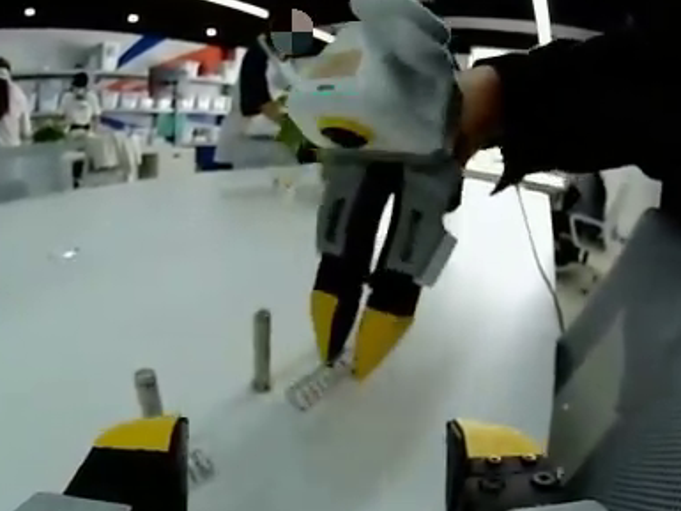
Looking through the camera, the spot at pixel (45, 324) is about 10.5 inches away.
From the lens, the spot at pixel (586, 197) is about 120.2 inches away.
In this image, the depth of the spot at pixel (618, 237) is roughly 127.2 inches.
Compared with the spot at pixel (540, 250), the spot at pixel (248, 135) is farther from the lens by 36.2 inches.
